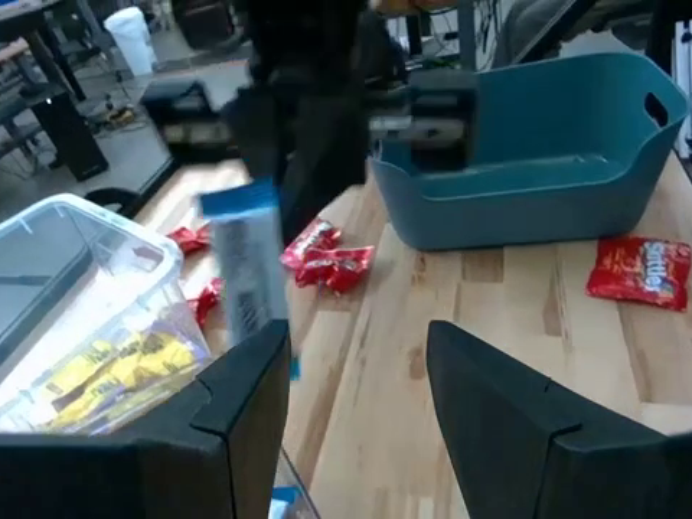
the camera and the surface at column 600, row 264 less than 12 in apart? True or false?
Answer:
False
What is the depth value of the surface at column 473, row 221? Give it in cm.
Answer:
~45.7 cm
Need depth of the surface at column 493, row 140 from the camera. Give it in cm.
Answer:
~57.4 cm
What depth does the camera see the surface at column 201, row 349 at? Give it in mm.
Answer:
~397 mm
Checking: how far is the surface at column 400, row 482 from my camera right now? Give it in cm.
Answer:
~32.5 cm
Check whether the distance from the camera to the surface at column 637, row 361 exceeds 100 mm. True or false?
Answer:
True
